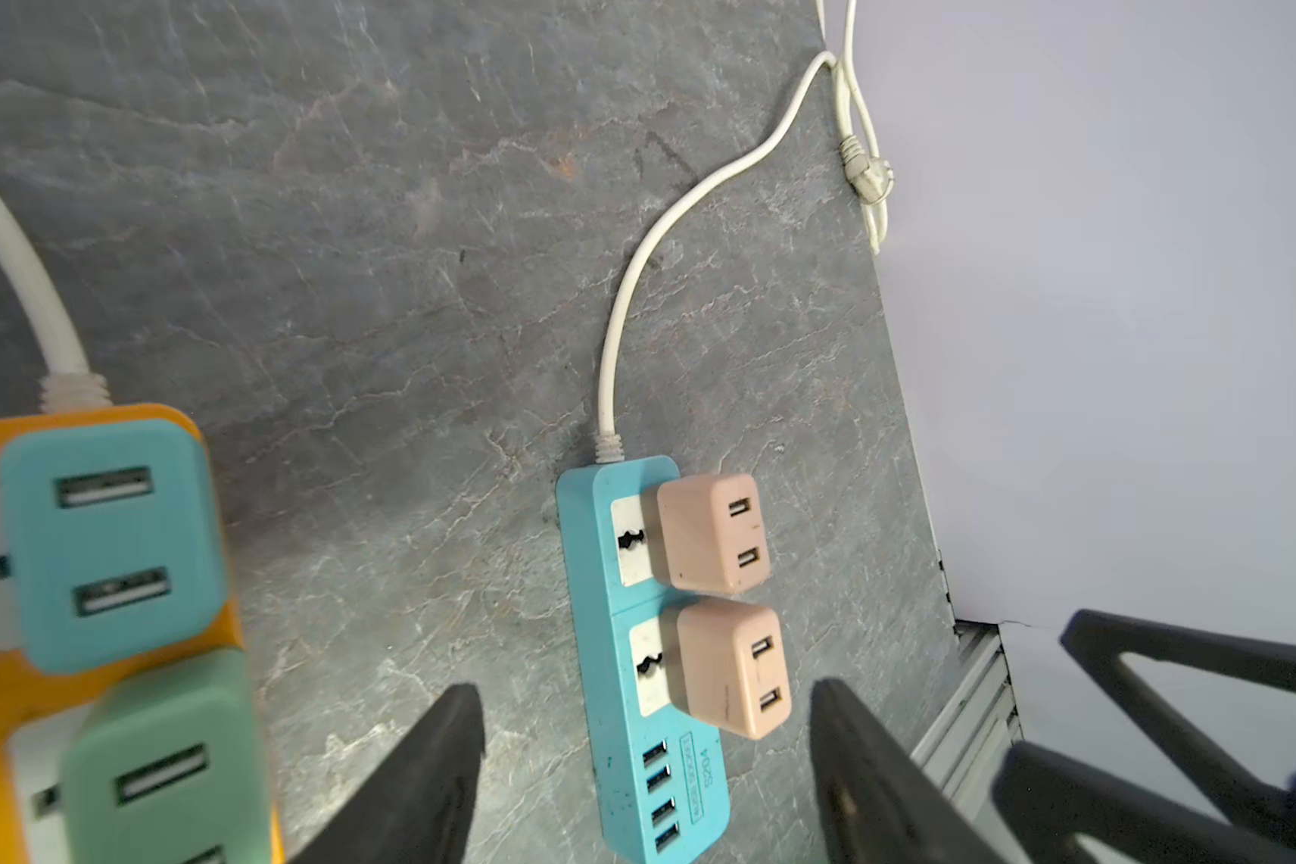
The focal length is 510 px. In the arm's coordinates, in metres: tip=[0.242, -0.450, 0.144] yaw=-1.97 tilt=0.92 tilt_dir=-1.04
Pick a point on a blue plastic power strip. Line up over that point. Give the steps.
Blue plastic power strip: pixel (609, 608)
Where the gripper would land: (422, 632)
Offset right in the picture: about 0.064 m
Offset up in the picture: about 0.005 m
Picture right, in the arm's axes = (cos(yaw), sin(yaw)) = (cos(-1.97), sin(-1.97)) = (-0.389, -0.921)
Picture up, in the arm's axes = (-sin(yaw), cos(yaw)) = (0.921, -0.389)
Move = offset right * picture right + offset up * picture up = 0.064 * (-0.389, -0.921) + 0.005 * (0.921, -0.389) = (-0.020, -0.061) m
New position = tip + move = (0.242, -0.450) + (-0.020, -0.061) = (0.222, -0.511) m
Distance to move = sqrt((-0.020)^2 + (-0.061)^2) = 0.064 m
Lined up to begin with (within 0.02 m)? 0.064 >= 0.02, so no
